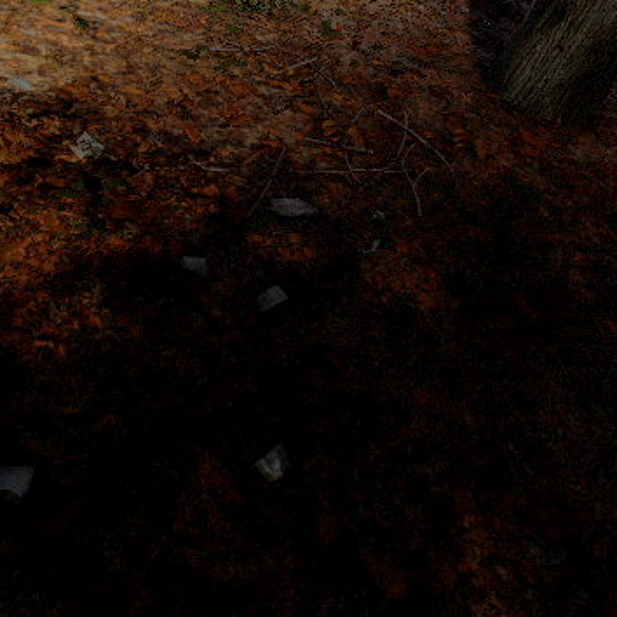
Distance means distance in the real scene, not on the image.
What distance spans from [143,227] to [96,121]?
0.47 meters

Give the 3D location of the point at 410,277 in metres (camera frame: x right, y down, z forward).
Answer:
(0.29, -0.09, 1.63)

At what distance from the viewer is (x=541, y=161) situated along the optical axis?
7.66 feet

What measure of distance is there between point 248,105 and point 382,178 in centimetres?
59

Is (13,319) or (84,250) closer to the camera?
(13,319)

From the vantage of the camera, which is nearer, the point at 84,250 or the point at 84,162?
the point at 84,250

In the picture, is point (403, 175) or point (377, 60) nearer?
point (403, 175)

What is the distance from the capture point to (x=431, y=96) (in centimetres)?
250

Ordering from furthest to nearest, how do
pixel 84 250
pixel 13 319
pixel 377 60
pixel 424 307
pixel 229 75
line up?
pixel 377 60, pixel 229 75, pixel 424 307, pixel 84 250, pixel 13 319

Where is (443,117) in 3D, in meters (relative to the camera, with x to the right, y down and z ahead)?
(0.57, -0.81, 2.35)

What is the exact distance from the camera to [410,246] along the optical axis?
1686 millimetres

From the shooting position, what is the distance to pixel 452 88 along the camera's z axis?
103 inches

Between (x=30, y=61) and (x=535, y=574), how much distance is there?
2139mm

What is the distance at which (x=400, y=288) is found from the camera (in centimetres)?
159

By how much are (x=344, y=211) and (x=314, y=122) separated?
0.52 metres

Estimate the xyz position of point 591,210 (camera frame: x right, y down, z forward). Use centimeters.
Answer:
(108, -38, 217)

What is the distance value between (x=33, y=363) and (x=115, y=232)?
18.0 inches

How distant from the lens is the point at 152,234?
1.43 meters

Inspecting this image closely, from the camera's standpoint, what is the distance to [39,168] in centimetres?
156

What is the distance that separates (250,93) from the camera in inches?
81.1

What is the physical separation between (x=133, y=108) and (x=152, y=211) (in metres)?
0.54

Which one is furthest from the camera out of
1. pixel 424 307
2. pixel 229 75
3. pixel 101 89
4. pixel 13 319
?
pixel 229 75

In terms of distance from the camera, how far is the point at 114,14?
2352 mm
